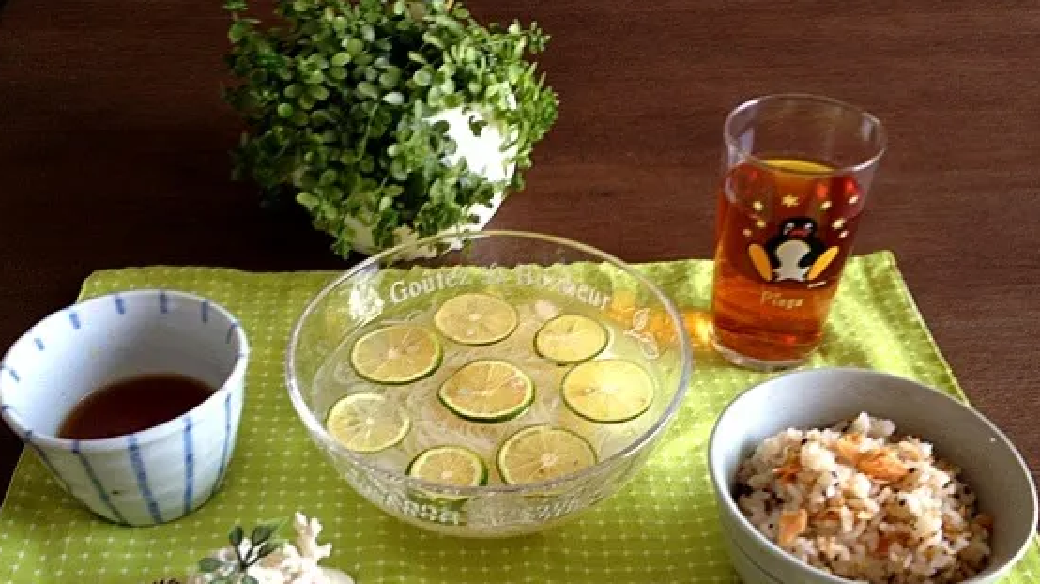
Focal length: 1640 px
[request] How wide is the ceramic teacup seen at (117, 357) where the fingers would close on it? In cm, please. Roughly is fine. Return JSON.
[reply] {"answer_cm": 9}
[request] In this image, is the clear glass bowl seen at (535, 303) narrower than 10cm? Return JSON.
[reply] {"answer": false}
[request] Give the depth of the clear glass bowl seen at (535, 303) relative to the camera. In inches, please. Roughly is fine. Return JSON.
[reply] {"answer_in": 29}
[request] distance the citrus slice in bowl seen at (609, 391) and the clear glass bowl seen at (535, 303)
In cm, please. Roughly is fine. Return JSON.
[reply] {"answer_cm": 8}
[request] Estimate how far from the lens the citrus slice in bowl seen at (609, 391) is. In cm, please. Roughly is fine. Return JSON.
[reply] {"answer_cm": 67}
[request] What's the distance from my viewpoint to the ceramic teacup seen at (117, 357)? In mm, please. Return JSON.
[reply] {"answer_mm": 659}
